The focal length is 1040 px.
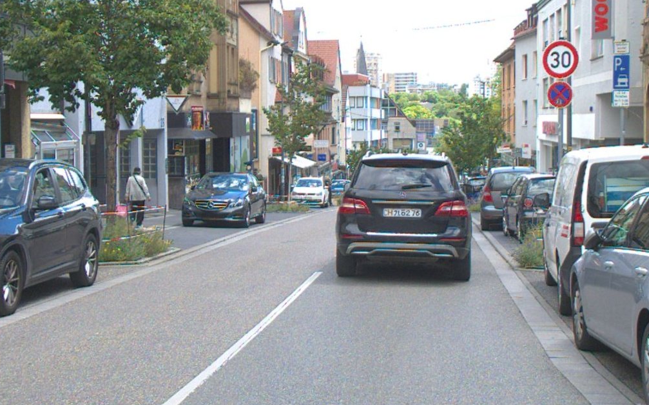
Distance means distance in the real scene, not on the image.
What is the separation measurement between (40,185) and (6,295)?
8.02 feet

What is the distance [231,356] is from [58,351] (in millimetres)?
1528

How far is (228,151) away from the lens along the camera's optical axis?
4731 cm

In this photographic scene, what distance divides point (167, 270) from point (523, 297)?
600 cm

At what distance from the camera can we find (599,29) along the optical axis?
34545mm

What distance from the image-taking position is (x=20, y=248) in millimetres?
11802

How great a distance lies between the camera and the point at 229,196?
1113 inches

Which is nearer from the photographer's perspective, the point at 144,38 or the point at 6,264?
the point at 6,264

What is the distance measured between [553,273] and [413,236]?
7.16 ft

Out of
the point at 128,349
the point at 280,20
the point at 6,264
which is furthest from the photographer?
the point at 280,20

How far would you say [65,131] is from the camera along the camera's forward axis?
27220 mm

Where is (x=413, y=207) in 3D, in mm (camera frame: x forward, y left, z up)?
(13888, -1174, -61)

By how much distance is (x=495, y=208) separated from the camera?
2695 centimetres

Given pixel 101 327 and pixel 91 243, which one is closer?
pixel 101 327

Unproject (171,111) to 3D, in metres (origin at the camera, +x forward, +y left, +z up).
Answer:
(39.27, 5.82, 3.29)

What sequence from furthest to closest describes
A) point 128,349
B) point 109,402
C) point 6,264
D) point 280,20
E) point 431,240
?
point 280,20 → point 431,240 → point 6,264 → point 128,349 → point 109,402

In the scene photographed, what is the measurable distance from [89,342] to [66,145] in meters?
17.9

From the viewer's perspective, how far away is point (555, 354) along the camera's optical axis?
9058 millimetres

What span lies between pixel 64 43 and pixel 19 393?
1070 cm

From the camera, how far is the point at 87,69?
17.7 m

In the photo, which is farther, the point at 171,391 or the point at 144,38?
the point at 144,38

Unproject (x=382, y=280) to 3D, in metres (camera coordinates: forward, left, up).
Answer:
(14.68, -0.81, -1.04)

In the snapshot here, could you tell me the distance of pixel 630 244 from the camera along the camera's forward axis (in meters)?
8.05
